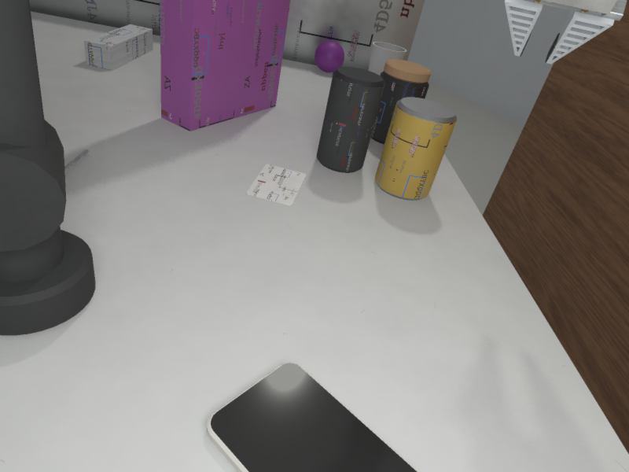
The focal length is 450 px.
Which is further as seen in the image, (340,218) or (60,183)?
(340,218)

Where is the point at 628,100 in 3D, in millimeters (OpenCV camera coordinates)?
(574, -248, 817)

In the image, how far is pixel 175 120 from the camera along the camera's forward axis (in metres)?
0.62

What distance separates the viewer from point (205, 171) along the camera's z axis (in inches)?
20.93

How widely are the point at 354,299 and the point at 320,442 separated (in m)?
0.15

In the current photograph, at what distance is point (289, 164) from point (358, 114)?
0.11 m

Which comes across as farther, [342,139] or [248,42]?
[248,42]

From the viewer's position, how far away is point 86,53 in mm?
746

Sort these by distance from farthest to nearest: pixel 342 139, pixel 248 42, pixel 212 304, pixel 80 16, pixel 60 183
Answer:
pixel 80 16 → pixel 248 42 → pixel 342 139 → pixel 212 304 → pixel 60 183

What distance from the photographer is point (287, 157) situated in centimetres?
60.5

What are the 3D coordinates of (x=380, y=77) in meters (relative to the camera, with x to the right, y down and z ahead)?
(0.082, -0.198, 0.559)

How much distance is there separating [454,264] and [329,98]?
25.9 cm

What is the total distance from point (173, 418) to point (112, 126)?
0.44m

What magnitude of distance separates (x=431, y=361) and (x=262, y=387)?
138mm

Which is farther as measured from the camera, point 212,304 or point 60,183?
point 212,304

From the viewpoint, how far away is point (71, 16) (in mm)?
1004

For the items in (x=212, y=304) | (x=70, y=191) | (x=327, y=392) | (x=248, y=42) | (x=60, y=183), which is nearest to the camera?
(x=60, y=183)

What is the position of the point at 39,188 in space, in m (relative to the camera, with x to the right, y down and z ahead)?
(-0.156, -0.027, 0.254)

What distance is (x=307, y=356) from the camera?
0.33 metres

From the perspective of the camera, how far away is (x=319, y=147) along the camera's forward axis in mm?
600

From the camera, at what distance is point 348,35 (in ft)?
3.40

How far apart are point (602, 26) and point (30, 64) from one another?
1.265 feet

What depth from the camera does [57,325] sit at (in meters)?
0.31
